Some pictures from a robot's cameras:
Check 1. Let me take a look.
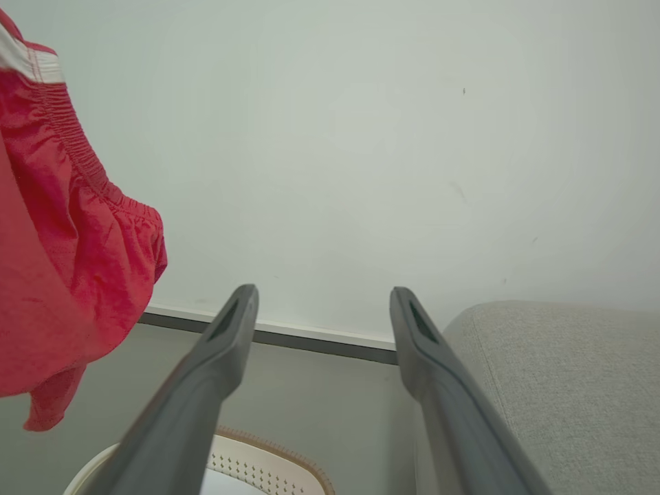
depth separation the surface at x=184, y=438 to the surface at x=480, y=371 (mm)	290
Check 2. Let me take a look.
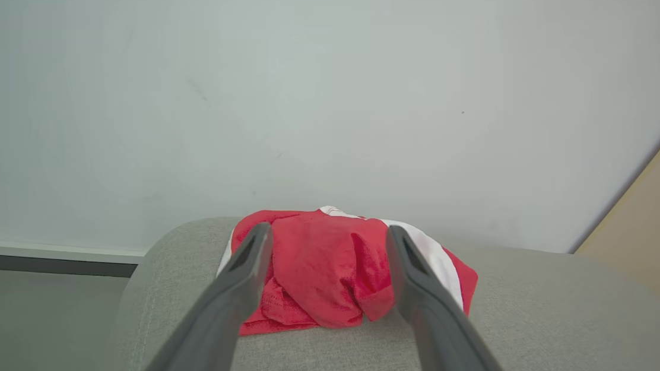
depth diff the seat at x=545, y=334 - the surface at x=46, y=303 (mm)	-216
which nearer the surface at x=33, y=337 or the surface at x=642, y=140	surface at x=33, y=337
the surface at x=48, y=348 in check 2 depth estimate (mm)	439
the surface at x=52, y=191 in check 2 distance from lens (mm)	503
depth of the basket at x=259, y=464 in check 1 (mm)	444
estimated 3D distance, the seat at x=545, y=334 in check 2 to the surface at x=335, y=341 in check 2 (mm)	239
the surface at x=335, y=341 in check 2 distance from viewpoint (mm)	223
